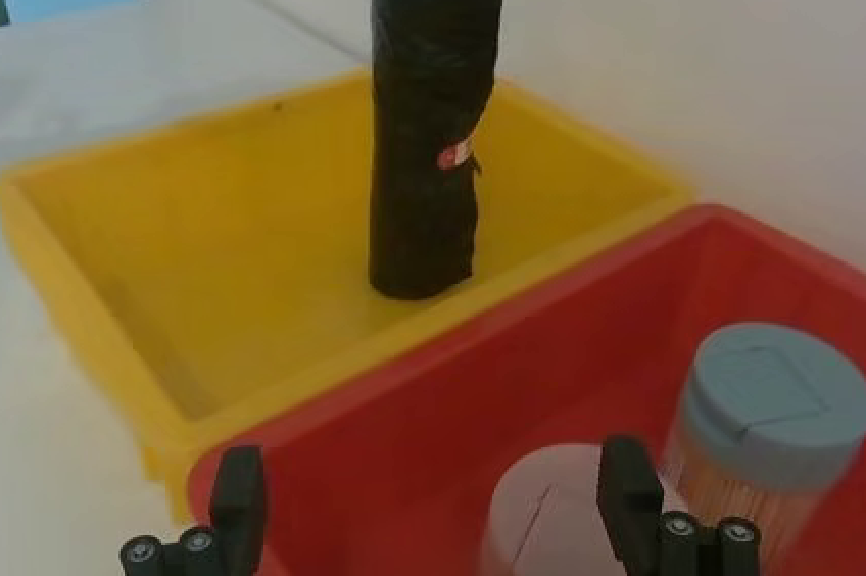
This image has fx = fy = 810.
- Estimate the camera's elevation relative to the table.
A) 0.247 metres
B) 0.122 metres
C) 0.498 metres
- A
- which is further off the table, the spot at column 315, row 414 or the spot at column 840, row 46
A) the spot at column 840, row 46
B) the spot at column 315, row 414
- A
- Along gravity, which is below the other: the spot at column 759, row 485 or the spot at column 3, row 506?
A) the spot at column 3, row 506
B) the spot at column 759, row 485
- A
